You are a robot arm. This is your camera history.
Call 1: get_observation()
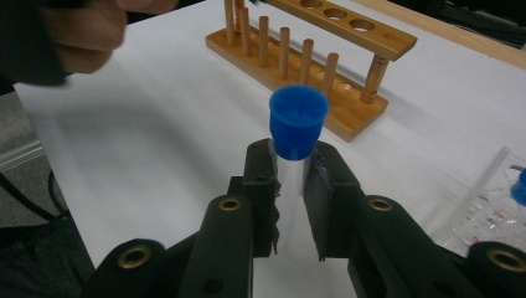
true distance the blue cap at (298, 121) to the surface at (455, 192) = 9 inches
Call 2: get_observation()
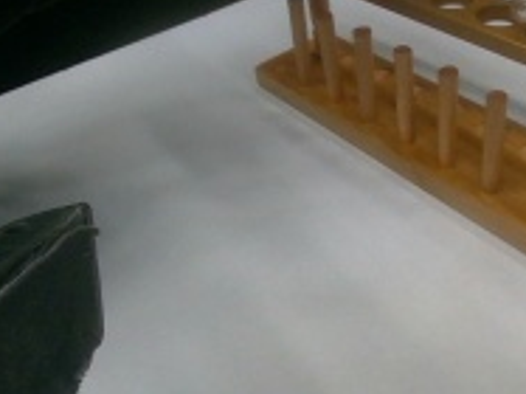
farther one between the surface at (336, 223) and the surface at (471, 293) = the surface at (336, 223)
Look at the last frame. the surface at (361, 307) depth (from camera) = 11 inches
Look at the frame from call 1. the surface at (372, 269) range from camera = 3 inches
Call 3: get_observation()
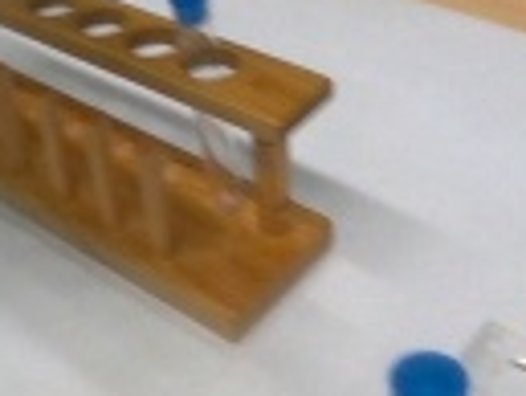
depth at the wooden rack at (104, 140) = 14 inches
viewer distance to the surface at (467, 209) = 16 inches
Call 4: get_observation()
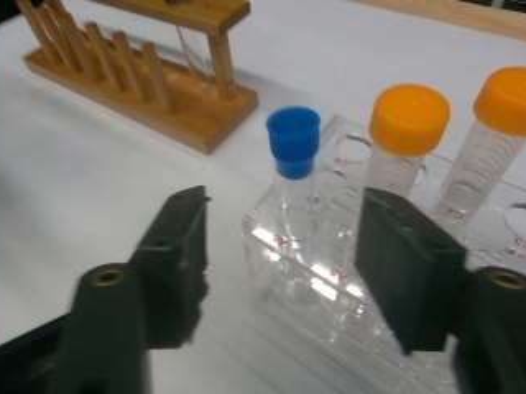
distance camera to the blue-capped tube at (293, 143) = 4 inches
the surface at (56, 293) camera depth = 8 inches
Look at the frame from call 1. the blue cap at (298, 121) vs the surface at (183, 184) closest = the blue cap at (298, 121)
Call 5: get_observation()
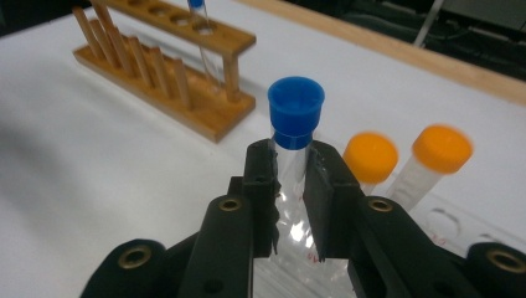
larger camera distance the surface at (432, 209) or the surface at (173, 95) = the surface at (173, 95)
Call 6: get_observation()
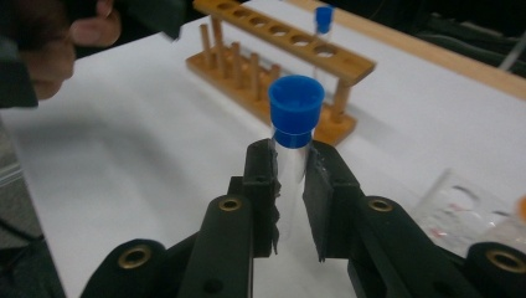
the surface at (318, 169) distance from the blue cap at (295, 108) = 1 inch
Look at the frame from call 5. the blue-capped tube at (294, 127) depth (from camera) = 3 inches
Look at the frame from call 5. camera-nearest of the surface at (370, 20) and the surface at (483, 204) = the surface at (483, 204)
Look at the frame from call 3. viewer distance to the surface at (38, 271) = 15 inches
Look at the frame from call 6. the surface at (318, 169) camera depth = 3 inches
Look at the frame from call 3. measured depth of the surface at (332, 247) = 15 inches
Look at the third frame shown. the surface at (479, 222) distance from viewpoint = 15 inches
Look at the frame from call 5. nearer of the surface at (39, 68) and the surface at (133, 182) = the surface at (133, 182)
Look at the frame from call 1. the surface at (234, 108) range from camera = 12 inches
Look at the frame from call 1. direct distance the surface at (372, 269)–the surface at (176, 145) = 9 inches
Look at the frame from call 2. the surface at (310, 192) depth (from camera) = 14 inches
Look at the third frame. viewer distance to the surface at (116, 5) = 15 inches
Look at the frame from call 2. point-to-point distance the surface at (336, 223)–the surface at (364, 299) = 2 inches
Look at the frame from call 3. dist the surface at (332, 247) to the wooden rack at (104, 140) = 4 inches
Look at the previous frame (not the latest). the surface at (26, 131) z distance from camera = 11 inches
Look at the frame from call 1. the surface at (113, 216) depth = 9 inches
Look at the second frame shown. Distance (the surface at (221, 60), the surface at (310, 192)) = 7 inches
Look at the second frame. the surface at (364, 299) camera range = 11 inches
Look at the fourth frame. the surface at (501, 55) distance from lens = 13 inches
